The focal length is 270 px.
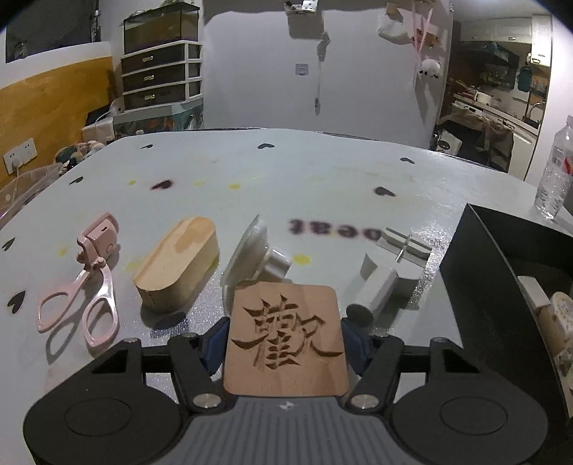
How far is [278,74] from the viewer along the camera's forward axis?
100.5 cm

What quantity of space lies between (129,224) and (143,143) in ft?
1.135

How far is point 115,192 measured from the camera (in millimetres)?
315

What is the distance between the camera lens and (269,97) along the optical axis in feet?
3.547

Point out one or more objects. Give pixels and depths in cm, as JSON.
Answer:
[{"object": "table", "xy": [322, 186], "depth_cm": 32.5}]

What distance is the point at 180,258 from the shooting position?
18.1 centimetres

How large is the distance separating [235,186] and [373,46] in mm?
1094

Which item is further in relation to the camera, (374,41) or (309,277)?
(374,41)

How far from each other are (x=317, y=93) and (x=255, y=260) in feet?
3.845

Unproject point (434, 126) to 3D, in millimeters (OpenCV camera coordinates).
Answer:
(732, -659, 1044)

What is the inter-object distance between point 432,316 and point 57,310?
306mm

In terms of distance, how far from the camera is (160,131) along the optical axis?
919mm

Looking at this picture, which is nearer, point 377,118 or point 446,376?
point 446,376

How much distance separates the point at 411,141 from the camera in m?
1.116

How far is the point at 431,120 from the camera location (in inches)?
40.37

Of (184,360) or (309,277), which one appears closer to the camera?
(184,360)

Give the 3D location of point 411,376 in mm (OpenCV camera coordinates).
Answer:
(78, 72, 142)

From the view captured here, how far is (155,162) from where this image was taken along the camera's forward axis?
391mm
